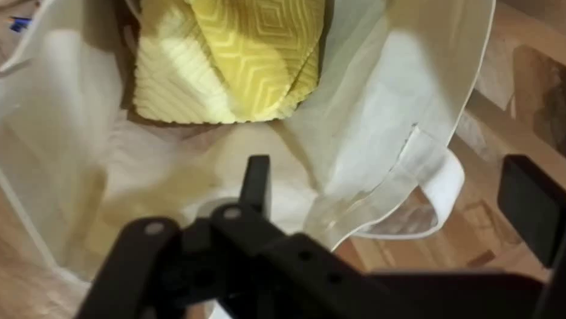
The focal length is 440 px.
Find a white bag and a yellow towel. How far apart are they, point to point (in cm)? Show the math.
White bag: pixel (92, 170), depth ≈ 34.5 cm
Yellow towel: pixel (228, 37), depth ≈ 37.7 cm
Gap across the image ≈ 14.9 cm
Depth gap = 37.7 - 34.5 = 3.2 cm
Total distance = √(gap across the image² + depth gap²) = √(14.9² + 3.2²) = 15.2 cm
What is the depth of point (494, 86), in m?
1.231
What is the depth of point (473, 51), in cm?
26.1
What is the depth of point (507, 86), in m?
1.240
